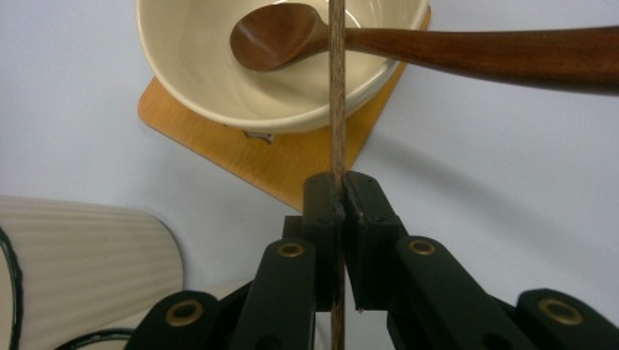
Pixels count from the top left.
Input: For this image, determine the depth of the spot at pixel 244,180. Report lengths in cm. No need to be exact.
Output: 19 cm
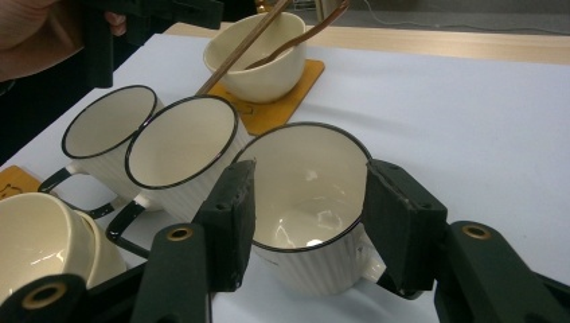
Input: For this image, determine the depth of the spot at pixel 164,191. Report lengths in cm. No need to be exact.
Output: 18 cm
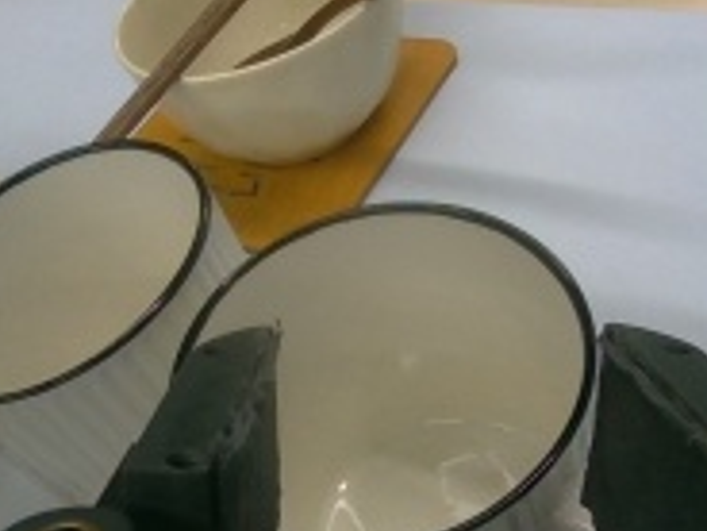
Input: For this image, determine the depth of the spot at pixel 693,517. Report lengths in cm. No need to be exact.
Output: 7 cm
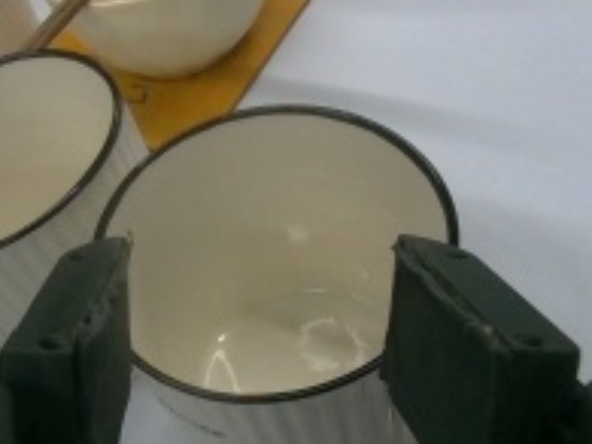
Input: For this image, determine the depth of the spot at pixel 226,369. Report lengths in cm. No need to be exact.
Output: 24 cm
